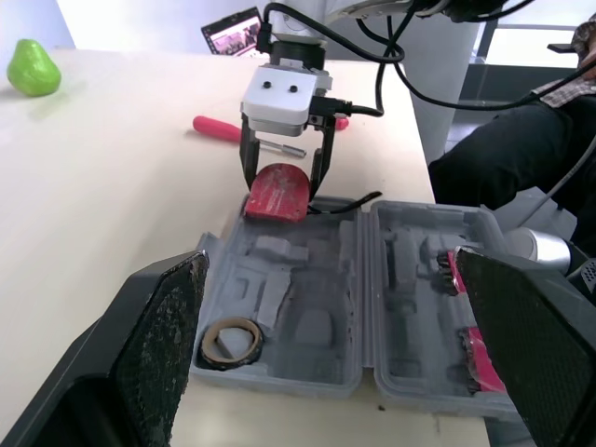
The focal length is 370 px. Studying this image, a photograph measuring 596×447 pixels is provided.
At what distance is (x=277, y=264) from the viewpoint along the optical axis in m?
0.30

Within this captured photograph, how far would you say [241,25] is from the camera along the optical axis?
3.363ft

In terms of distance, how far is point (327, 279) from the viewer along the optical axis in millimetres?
289

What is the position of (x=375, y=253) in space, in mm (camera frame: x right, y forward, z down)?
(66, 307, 24)

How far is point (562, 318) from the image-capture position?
0.06m

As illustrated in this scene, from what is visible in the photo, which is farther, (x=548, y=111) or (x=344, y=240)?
(x=548, y=111)

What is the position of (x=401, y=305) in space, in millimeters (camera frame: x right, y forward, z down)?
(78, 272, 60)

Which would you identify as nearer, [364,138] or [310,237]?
[310,237]

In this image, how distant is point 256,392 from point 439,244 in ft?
0.64

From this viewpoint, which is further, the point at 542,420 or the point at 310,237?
the point at 310,237

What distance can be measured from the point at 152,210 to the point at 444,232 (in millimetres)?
291

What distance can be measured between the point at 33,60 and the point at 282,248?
0.60m

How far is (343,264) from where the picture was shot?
29.7 centimetres

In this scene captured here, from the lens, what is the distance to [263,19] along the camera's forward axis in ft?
0.99

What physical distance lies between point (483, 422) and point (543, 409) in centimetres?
18.2

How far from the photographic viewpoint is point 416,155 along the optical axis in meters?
0.45

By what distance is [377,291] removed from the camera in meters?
0.28

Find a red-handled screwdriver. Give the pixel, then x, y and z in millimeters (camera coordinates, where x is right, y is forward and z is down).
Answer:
(227, 128), at (-94, 495, -133)
